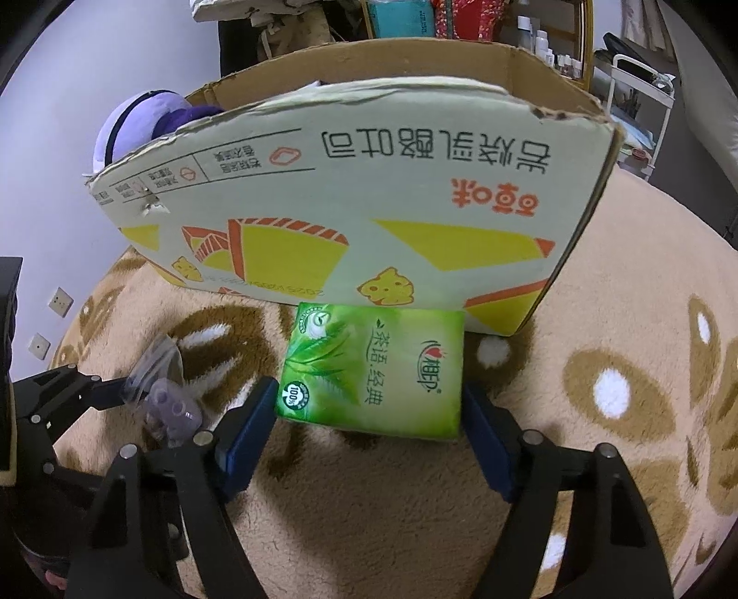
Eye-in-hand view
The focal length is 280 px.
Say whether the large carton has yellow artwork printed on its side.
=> Yes, it does.
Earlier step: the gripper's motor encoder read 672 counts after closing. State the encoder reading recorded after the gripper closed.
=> 672 counts
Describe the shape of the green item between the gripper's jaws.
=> It is rectangular with slightly rounded corners.
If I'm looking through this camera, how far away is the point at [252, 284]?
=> 145 millimeters
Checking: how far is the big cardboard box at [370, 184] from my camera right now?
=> 73 millimeters
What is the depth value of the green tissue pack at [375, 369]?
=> 105 millimeters
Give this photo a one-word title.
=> Grasping
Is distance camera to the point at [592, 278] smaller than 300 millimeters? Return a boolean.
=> True
